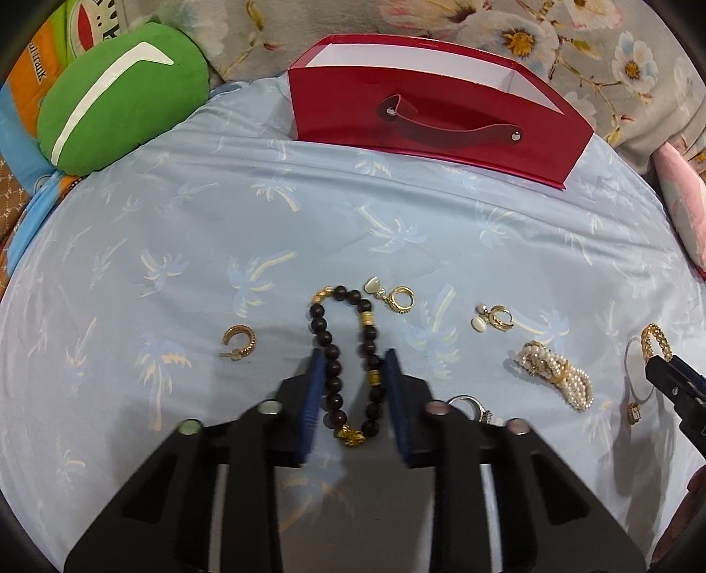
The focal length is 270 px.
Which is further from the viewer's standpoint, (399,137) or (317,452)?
(399,137)

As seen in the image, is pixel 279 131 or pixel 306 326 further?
pixel 279 131

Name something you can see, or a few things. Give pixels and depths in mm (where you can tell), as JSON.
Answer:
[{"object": "pearl bracelet", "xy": [556, 375]}, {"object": "dark bead bracelet", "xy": [347, 362]}, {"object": "red box", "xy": [433, 119], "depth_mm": 212}]

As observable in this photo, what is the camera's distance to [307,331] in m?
0.137

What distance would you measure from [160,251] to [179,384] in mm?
109

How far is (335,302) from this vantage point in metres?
0.147

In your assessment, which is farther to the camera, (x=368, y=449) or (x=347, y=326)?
(x=347, y=326)

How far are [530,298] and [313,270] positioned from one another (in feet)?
0.467

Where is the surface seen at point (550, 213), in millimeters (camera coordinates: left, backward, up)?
(-191, -205, 70)

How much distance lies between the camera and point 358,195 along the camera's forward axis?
0.201 meters

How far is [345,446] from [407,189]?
0.603 ft

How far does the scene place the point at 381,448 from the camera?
0.340ft

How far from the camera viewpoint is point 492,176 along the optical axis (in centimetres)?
23.4

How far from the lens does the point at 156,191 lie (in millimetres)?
213

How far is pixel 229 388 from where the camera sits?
0.116 meters

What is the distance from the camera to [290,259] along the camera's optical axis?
0.538 feet

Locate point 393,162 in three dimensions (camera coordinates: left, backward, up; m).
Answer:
(-0.037, -0.227, 0.112)

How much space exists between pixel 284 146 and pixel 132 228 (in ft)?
0.558
